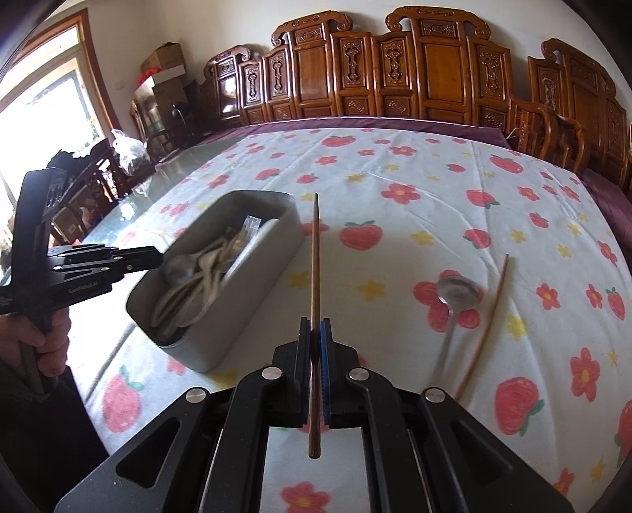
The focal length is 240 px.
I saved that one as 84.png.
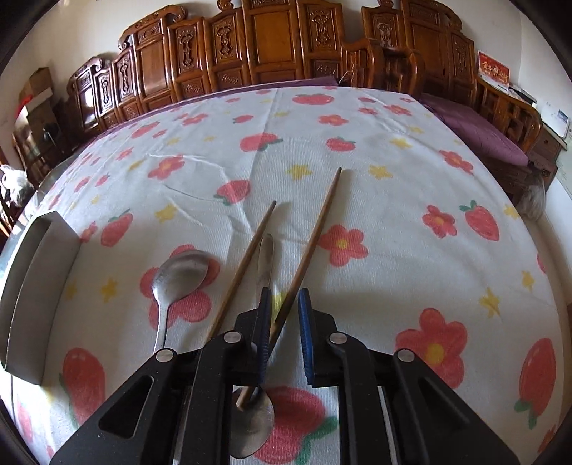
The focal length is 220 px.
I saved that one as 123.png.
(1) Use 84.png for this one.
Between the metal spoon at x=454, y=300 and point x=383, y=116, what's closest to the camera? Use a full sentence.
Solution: Comparing the metal spoon at x=454, y=300 with point x=383, y=116, the nearer to the camera is the metal spoon at x=454, y=300.
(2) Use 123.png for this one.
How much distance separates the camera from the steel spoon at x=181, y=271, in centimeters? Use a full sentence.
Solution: From the lens, the steel spoon at x=181, y=271 is about 14.7cm away.
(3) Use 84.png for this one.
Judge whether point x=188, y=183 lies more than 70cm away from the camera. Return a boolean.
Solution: false
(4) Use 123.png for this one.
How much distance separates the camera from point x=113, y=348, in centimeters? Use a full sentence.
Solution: From the lens, point x=113, y=348 is about 11.3cm away.
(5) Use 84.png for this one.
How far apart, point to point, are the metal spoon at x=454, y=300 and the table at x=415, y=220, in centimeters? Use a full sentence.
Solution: As the crow flies, the metal spoon at x=454, y=300 to the table at x=415, y=220 is 11.9cm.
